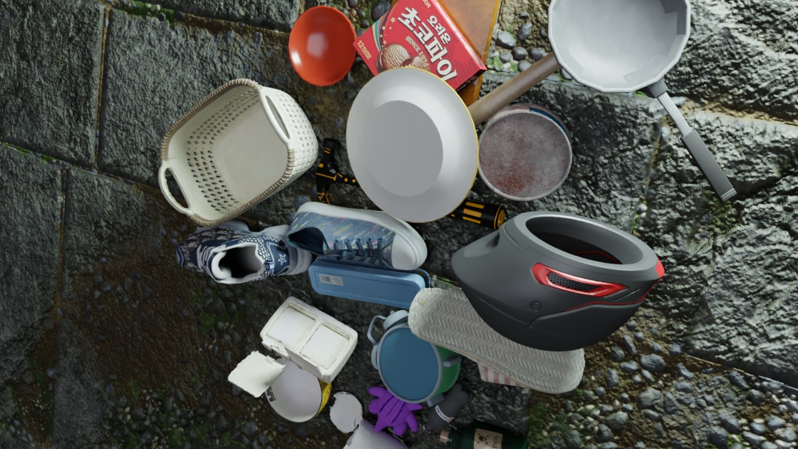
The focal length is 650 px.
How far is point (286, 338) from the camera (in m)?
0.995
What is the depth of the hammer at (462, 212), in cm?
101.5
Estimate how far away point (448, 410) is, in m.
1.017
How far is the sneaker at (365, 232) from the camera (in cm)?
102.3
